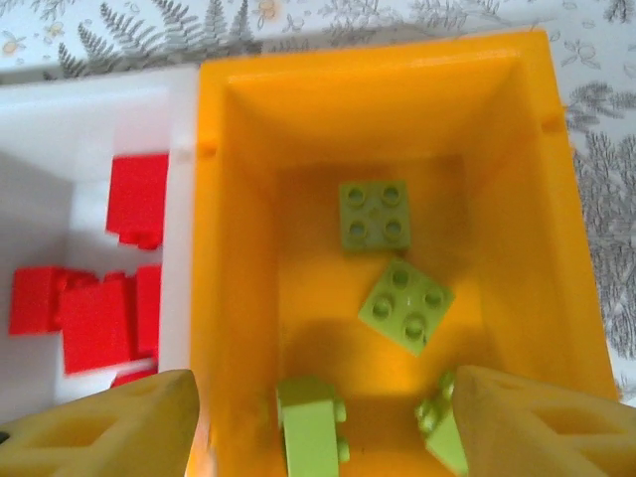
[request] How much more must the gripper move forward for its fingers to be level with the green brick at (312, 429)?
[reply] Approximately 3.1 centimetres
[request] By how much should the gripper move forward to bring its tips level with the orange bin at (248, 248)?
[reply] Approximately 6.6 centimetres
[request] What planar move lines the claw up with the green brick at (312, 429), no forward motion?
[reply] 0.4 centimetres to the left / 5.4 centimetres down
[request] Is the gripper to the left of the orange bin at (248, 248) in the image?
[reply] No
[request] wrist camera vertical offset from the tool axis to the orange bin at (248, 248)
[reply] 0.4 centimetres up
